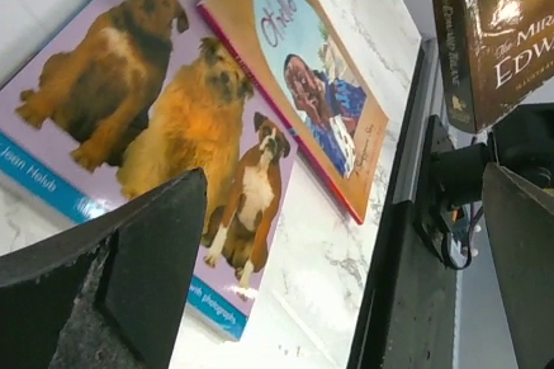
If the dog book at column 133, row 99 were pushed a little toward the left edge of the frame, would it get farther from the centre?
Yes
If the dog book switched sides relative to the gripper, would it end up on the camera's left?
No
